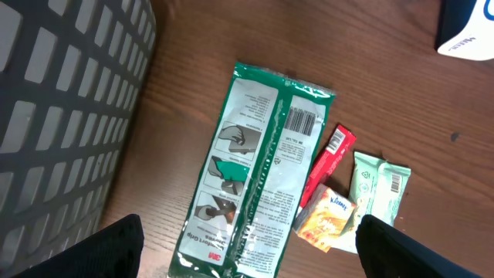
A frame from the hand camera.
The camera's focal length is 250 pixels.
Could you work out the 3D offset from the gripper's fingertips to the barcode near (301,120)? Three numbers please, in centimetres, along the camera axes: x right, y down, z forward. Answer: (7.0, -5.9, 23.3)
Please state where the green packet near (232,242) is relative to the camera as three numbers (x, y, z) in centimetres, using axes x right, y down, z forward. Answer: (-2.1, 13.1, 31.9)
